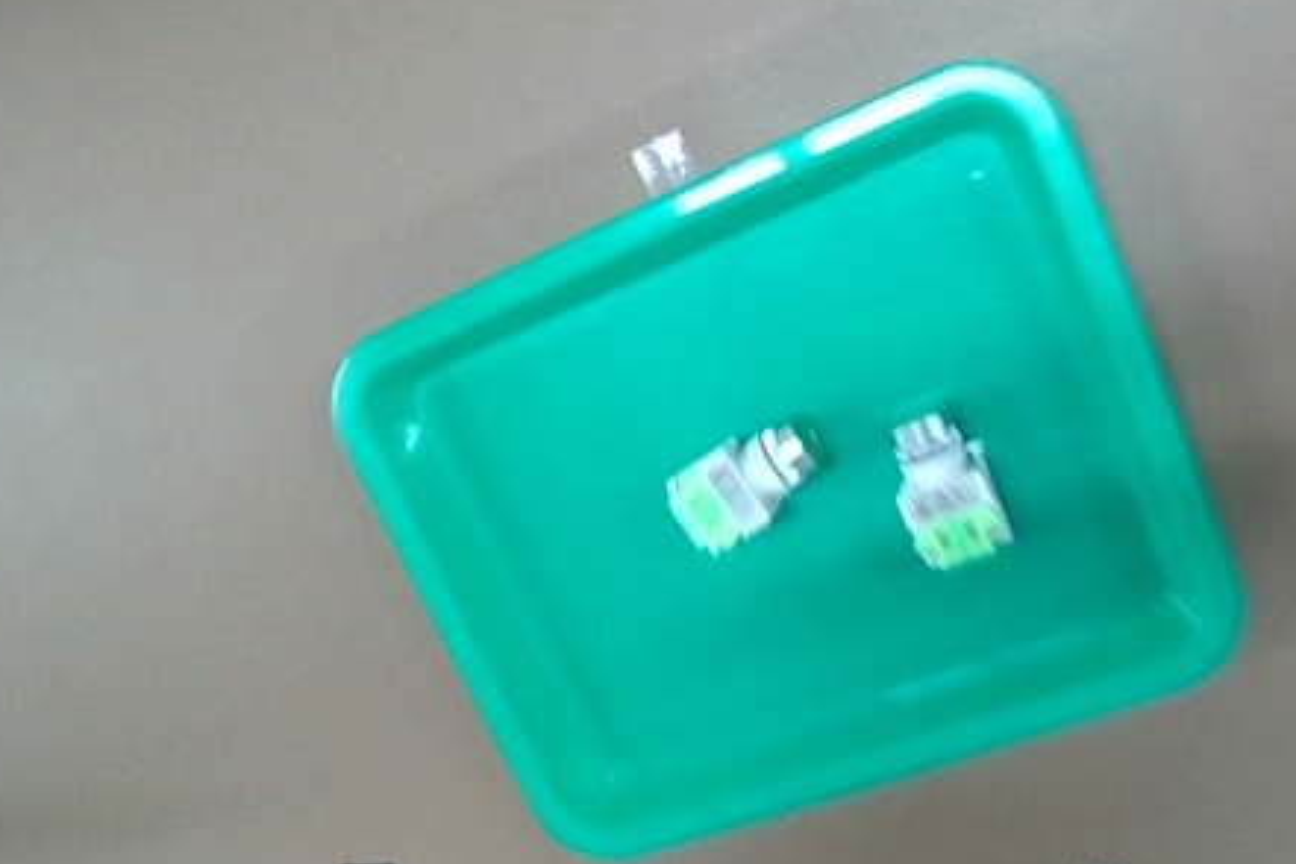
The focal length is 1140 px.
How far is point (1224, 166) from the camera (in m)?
0.44
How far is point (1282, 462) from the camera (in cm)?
46.8
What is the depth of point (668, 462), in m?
0.51
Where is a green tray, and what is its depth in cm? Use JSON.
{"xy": [897, 263], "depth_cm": 47.0}
